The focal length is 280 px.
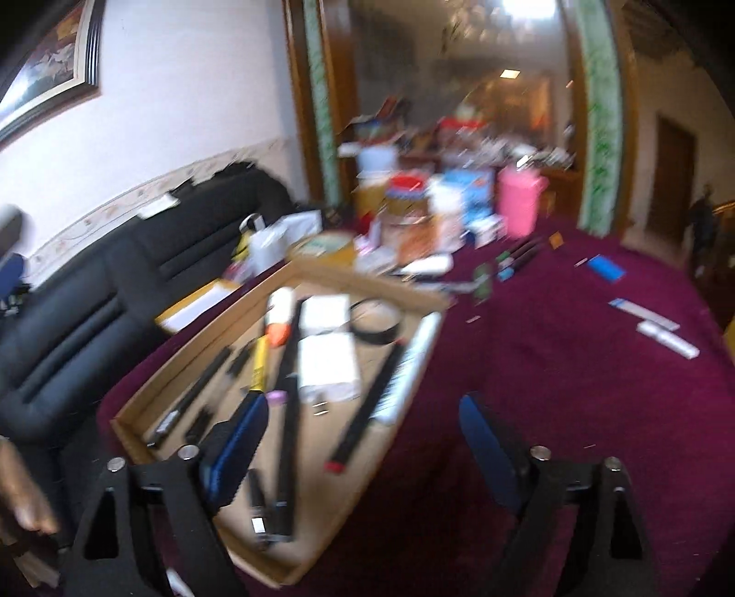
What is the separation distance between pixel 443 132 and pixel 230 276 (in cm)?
94.1

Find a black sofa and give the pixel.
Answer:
(83, 330)

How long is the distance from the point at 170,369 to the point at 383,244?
1.065 ft

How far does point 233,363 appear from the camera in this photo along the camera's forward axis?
257 millimetres

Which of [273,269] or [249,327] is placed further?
[273,269]

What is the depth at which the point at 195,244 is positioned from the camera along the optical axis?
3.310ft

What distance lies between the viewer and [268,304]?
0.328 metres

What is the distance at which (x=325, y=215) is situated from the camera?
1.312 meters

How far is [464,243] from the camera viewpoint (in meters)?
0.458

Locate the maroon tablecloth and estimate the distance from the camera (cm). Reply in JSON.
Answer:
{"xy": [551, 390], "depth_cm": 21.4}

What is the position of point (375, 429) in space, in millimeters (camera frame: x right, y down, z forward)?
(10, 87, 205)

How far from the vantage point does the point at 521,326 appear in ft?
0.940

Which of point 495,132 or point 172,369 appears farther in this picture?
point 495,132

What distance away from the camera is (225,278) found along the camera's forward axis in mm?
1054

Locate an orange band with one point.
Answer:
[278,334]

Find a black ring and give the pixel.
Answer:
(375, 323)

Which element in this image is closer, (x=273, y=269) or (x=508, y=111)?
(x=273, y=269)

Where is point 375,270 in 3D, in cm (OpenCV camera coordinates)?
(1.7, -6.0, 36.8)

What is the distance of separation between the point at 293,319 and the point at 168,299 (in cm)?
91.2

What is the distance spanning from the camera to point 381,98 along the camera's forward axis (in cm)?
120.9

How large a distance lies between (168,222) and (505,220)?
1.177 metres
